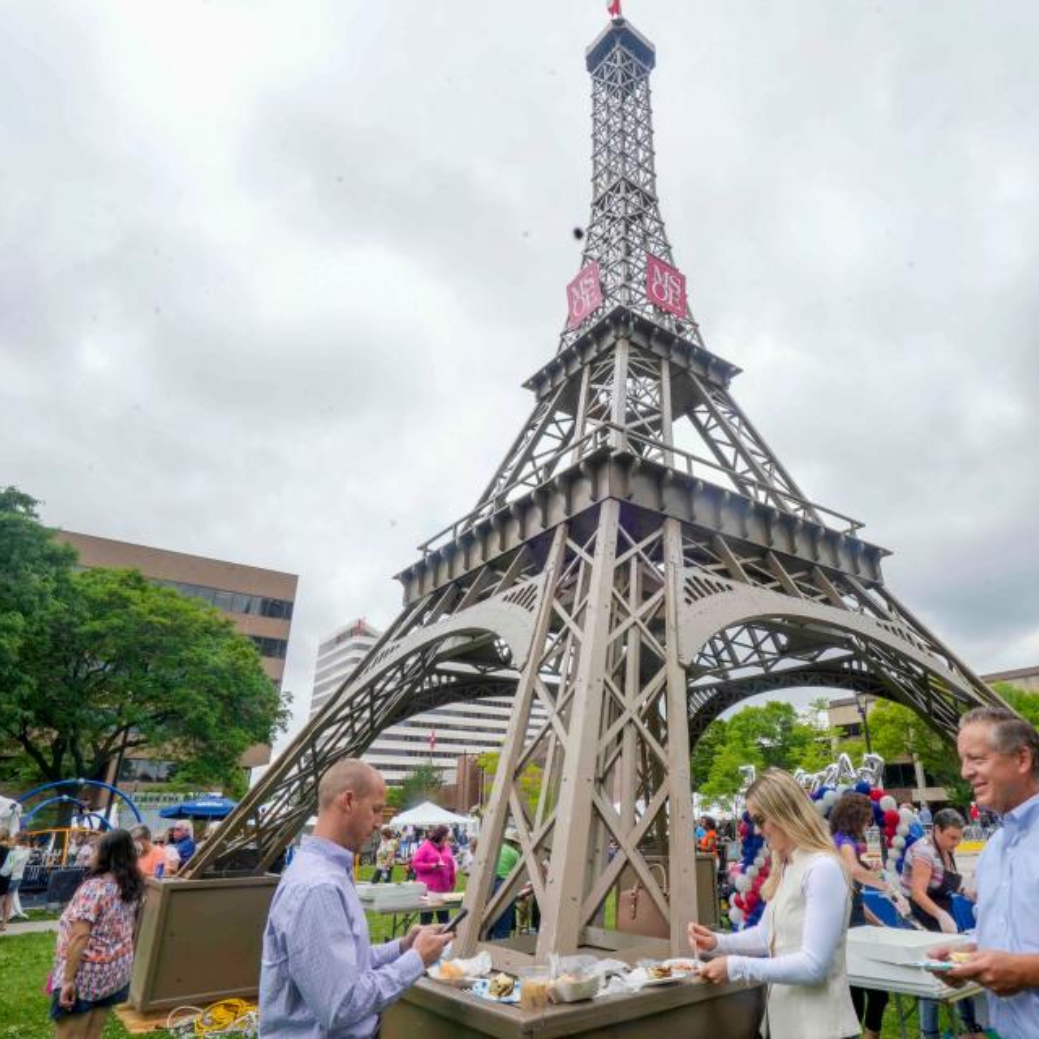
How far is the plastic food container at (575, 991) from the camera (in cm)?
393.0
